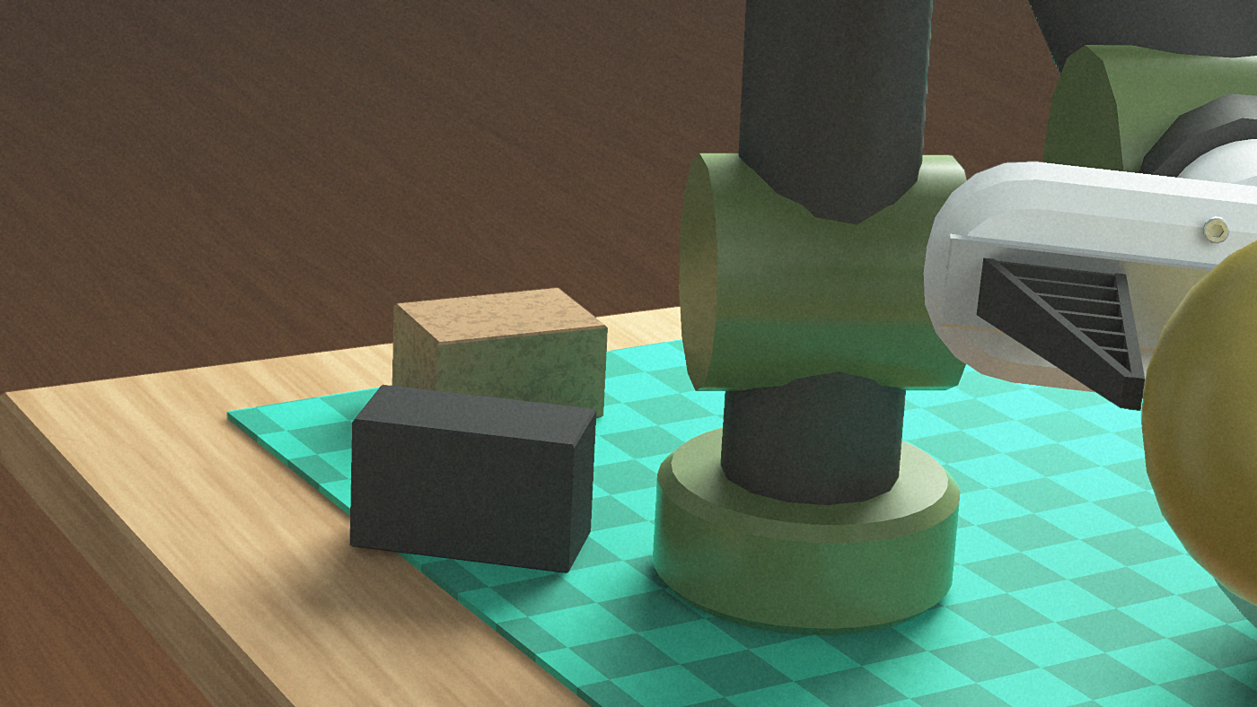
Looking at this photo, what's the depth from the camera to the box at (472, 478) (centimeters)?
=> That's 96.5 cm.
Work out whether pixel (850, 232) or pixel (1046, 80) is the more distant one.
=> Pixel (1046, 80) sits farther back.
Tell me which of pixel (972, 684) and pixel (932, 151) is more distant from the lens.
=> Probably pixel (932, 151).
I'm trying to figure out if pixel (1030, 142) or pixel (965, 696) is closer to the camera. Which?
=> Pixel (965, 696), I think.
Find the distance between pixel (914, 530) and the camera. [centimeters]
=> Maybe 93.3 cm.
